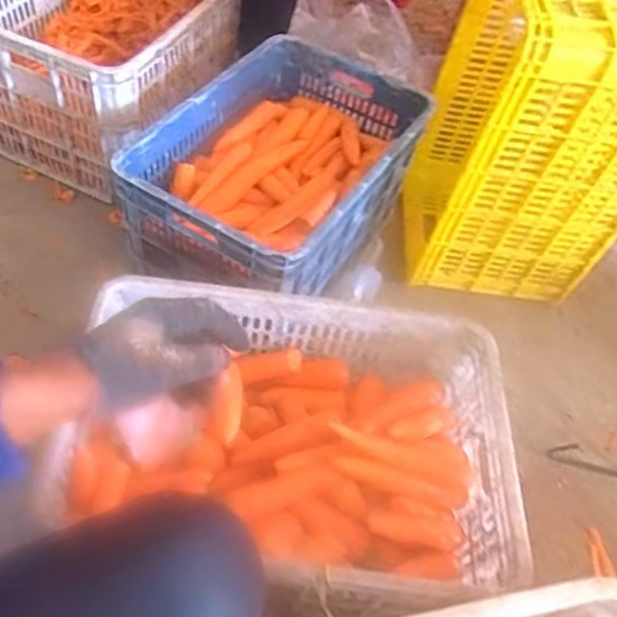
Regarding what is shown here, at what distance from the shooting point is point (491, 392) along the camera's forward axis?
0.788 metres

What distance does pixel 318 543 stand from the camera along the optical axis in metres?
0.731

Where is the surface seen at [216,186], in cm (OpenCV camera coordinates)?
(-16.9, -22.0, 109.3)

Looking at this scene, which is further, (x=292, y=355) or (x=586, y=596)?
(x=292, y=355)

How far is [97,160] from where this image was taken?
1.204 metres

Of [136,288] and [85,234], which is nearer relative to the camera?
[136,288]

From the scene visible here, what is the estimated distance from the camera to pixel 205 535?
1.213 ft

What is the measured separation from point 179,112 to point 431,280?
572 millimetres

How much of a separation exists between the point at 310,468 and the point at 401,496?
0.380ft

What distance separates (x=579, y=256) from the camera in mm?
1174

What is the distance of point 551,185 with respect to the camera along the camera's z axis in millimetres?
1037

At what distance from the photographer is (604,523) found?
100.8 cm

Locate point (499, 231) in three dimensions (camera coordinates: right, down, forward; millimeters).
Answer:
(333, -134, 1131)

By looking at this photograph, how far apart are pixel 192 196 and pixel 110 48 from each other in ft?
1.836

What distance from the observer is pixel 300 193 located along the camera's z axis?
1067 mm

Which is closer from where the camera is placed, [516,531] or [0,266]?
[516,531]

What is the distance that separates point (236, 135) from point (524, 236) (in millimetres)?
565

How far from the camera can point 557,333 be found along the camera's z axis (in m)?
1.230

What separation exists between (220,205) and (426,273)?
1.384ft

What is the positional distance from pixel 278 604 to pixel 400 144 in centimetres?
77.6

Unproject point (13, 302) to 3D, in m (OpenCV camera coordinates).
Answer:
(-0.555, -0.012, 1.075)

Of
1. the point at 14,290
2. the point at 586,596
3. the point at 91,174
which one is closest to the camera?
the point at 586,596

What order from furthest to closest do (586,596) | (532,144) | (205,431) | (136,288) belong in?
(532,144) → (136,288) → (205,431) → (586,596)
